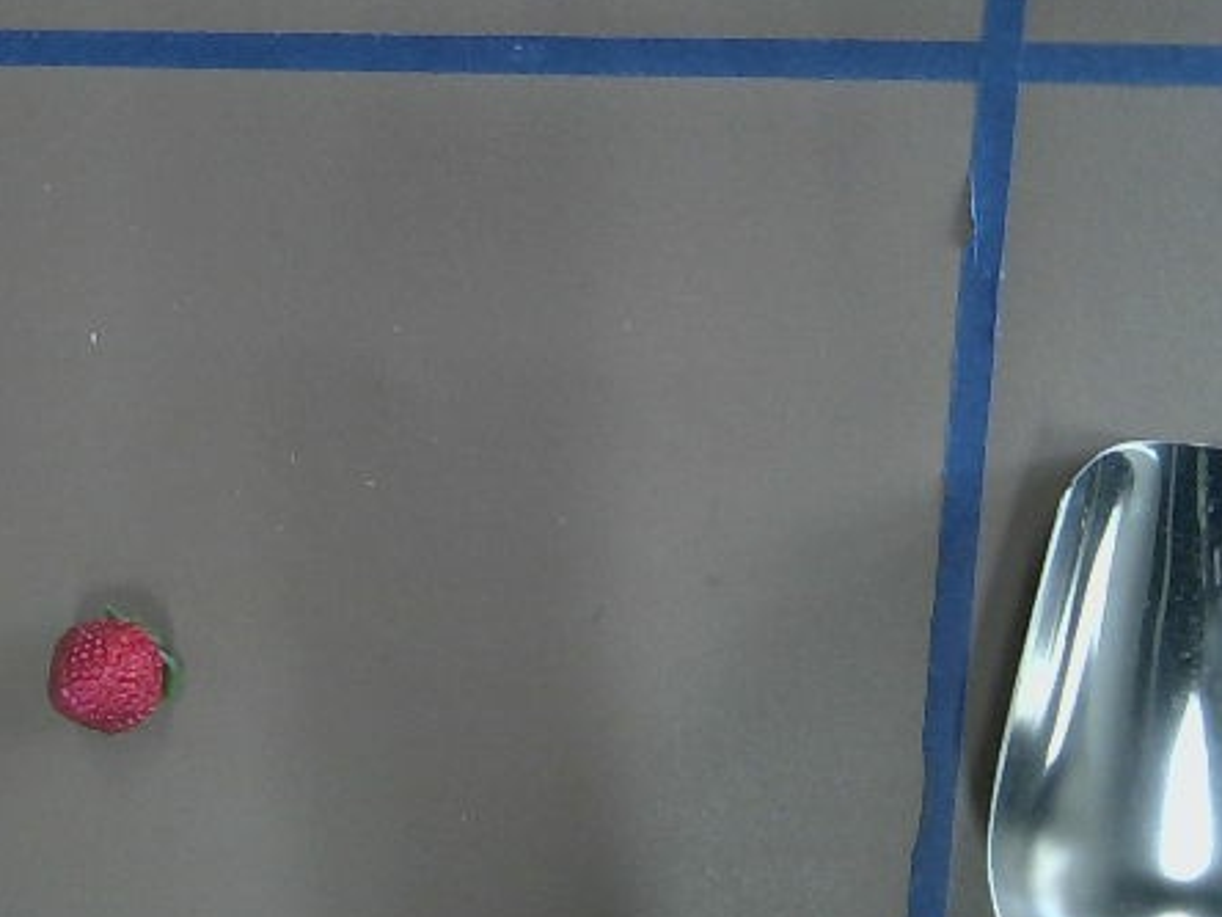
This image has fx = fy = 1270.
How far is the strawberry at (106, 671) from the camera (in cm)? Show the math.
Actual size ≈ 3.2 cm
Edges: (55, 646), (161, 699)
Size in pixels = √((161 − 55)² + (699 − 646)²) = 119 px
Distance from the camera = focal length × actual size ÷ size in pixels = 1270 × 3.2 ÷ 119 = 34.2 cm
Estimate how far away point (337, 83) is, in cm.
34.7
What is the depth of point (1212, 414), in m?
0.322
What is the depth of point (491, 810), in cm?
35.8
